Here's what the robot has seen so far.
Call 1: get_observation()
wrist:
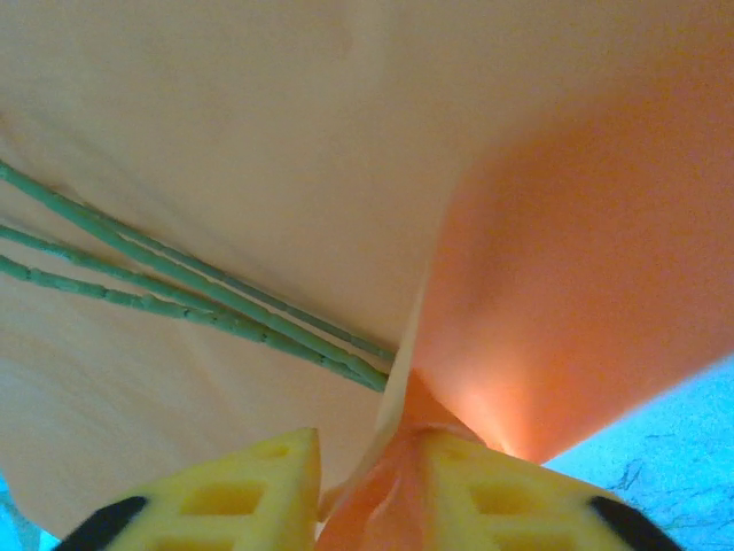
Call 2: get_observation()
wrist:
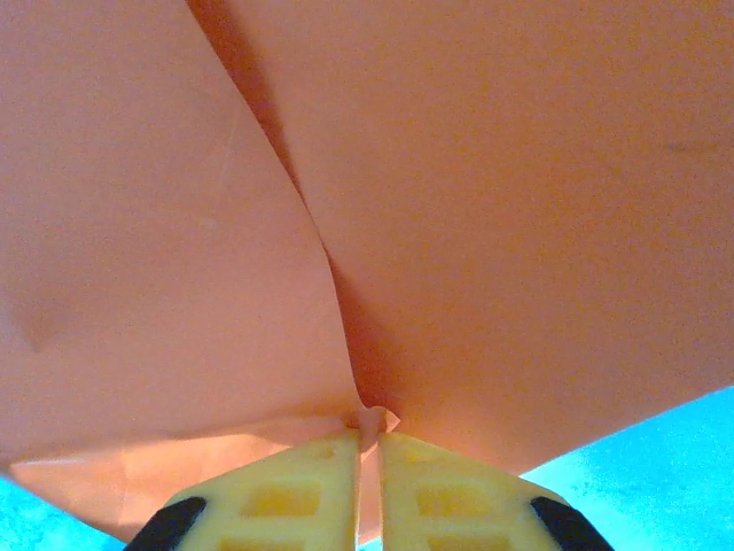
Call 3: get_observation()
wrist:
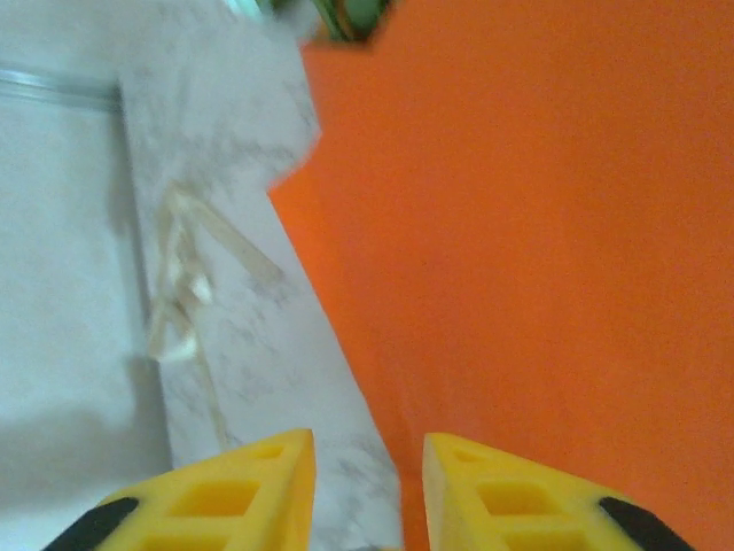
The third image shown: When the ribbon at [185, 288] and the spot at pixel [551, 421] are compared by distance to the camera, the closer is the spot at pixel [551, 421].
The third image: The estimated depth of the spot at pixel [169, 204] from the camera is 0.552 metres.
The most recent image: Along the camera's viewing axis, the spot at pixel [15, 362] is 0.598 metres out.
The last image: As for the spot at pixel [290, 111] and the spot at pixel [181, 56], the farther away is the spot at pixel [181, 56].
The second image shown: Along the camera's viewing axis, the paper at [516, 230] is 0.075 metres out.
